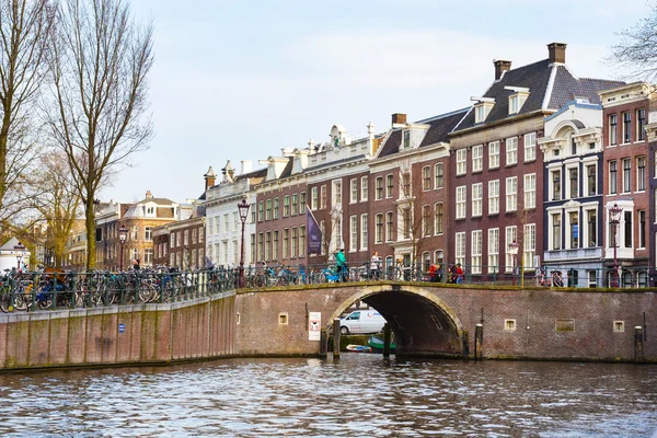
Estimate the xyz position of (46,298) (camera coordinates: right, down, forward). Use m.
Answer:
(-8.22, 2.31, 36.34)

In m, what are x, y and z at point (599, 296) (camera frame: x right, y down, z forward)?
(11.32, 3.22, 52.06)

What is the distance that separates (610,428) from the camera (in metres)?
24.9

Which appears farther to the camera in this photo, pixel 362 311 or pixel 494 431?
pixel 362 311

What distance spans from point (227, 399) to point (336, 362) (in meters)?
18.9

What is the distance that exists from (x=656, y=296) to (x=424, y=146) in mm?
23407

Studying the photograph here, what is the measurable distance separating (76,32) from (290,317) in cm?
1466

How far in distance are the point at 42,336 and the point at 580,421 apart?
1647cm

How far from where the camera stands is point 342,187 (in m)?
79.8

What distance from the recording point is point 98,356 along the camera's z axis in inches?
1511

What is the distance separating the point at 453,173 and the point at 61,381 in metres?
39.8

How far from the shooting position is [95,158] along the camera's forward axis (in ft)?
147

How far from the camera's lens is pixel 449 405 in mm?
29547

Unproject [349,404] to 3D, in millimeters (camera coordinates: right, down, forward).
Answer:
(499, 4341, 29156)

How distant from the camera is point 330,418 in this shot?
25.8 metres

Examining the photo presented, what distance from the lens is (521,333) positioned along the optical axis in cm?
5269

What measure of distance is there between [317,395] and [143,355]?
1115 cm

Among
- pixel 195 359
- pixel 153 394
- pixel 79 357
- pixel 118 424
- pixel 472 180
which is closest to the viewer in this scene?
pixel 118 424

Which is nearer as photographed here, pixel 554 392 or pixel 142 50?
pixel 554 392

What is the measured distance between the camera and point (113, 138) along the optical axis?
45.2 m

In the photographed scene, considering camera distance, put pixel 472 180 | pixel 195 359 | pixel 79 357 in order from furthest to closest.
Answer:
pixel 472 180, pixel 195 359, pixel 79 357

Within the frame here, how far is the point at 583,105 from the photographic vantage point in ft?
195

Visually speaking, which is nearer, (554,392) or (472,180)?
(554,392)
